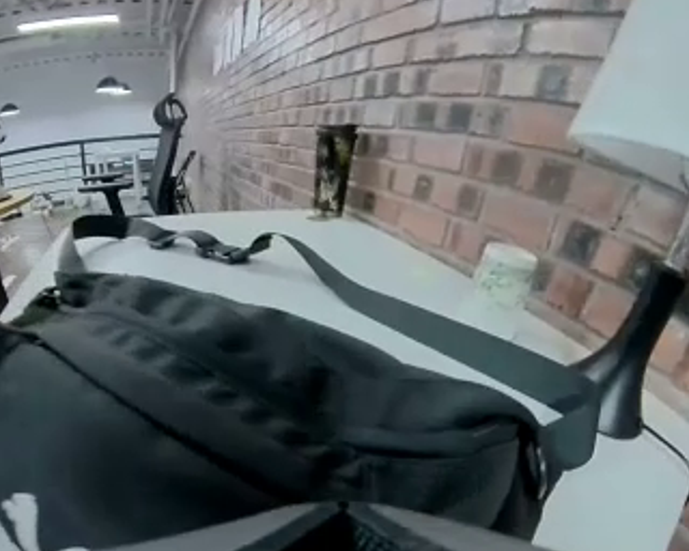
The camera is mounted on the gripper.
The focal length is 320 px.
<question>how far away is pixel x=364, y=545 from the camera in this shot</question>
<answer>It's 7.0 centimeters away.</answer>
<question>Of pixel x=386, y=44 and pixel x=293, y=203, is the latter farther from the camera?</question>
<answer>Yep</answer>
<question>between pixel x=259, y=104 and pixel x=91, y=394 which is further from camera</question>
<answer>Pixel x=259, y=104 is more distant.</answer>
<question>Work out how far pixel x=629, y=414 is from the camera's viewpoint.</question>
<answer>It's about 19.8 centimeters away.</answer>
